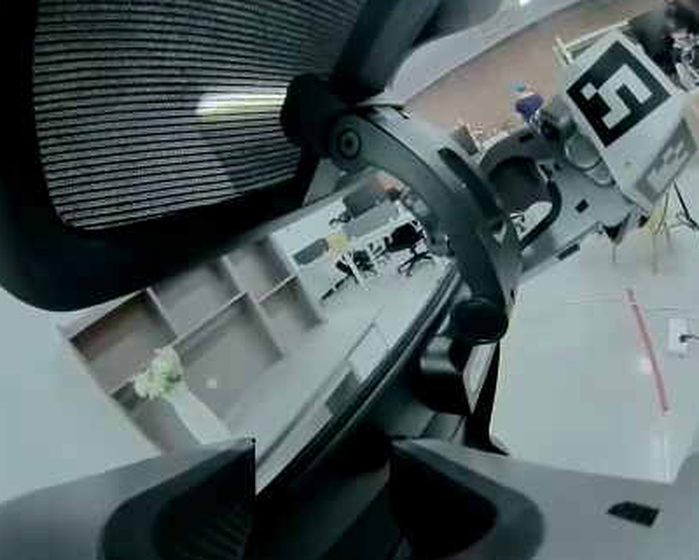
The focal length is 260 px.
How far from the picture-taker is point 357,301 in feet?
11.672

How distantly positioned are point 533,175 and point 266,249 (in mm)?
1134

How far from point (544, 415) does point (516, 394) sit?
0.191m

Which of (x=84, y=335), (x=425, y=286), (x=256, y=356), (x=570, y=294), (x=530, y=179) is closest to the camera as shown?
(x=530, y=179)

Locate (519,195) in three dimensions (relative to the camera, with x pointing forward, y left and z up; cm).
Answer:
(21.3, -15.1, 7.8)

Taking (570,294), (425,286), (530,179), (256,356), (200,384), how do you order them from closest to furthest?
1. (530,179)
2. (200,384)
3. (256,356)
4. (570,294)
5. (425,286)

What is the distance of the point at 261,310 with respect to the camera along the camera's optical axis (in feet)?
3.321

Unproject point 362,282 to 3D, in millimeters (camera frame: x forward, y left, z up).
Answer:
(3804, -190, -35)

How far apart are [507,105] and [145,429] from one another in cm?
589.7

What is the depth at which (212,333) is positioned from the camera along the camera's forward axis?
94.7 cm

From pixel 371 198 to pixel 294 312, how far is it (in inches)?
89.69

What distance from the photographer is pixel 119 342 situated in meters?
0.687

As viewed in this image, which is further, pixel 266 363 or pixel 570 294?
pixel 570 294

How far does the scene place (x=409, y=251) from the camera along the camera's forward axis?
3.694 meters

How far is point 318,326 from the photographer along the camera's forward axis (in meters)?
1.243

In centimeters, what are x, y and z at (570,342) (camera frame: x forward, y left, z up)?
(117.8, -119.7, -29.7)

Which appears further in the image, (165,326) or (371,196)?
(371,196)

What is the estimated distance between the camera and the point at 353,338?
93.2 cm

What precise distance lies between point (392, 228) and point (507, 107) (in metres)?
3.399

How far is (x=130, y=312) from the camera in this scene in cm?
72.9

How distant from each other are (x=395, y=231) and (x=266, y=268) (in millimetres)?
2449

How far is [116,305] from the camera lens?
0.665 m

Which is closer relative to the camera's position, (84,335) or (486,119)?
(84,335)
